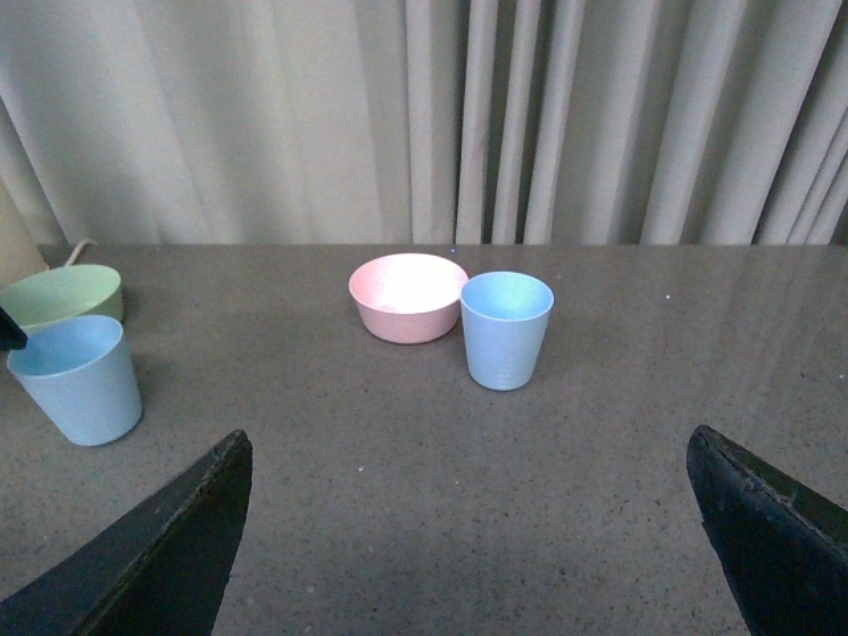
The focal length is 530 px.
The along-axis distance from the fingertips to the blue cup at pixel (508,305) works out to 35 centimetres.
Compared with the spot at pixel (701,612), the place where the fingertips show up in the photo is higher.
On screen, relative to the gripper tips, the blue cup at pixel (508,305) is higher.
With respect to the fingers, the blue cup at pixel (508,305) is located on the right.
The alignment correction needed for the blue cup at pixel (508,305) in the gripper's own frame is 7 centimetres to the right and 15 centimetres down.
